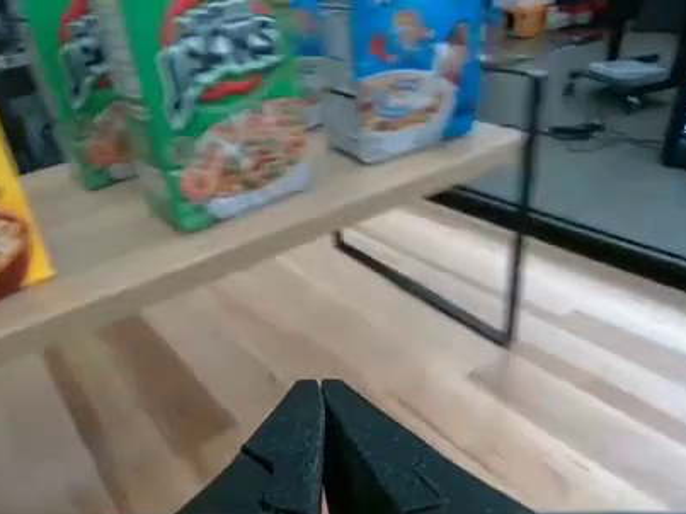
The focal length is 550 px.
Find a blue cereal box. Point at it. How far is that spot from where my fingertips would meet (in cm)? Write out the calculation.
Where the fingertips would meet: pixel (323, 401), depth ~ 10.9 cm
Blue cereal box: pixel (400, 99), depth ~ 29.4 cm
Forward = object depth - fingertip depth = 29.4 - 10.9 = 18.5 cm
Right of the fingertips ~ 5.9 cm
Down from the fingertips ~ -13.0 cm
Straight-line distance = sqrt(forward**2 + right**2 + down**2) = sqrt(18.5**2 + 5.9**2 + (-13.0)**2) = 23.4 cm
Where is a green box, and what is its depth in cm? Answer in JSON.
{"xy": [200, 53], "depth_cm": 23.1}
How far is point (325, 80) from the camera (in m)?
0.309
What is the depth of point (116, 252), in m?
0.254
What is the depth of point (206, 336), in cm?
44.1
